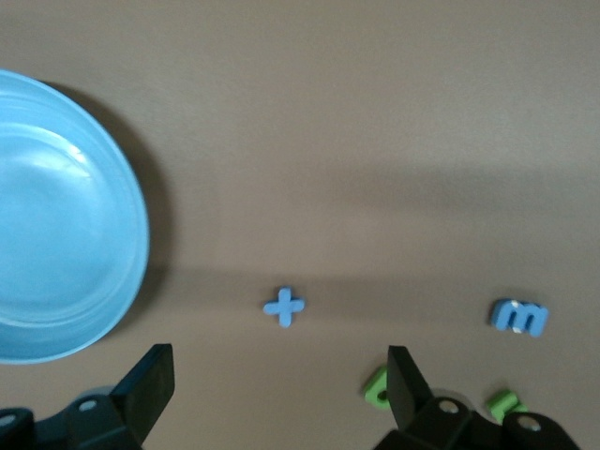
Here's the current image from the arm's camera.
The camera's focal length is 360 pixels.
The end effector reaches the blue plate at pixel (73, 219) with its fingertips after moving 15 centimetres to the left, 6 centimetres up and 10 centimetres forward.
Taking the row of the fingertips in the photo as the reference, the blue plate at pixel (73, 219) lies above it.
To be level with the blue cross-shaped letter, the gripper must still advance 11 centimetres.
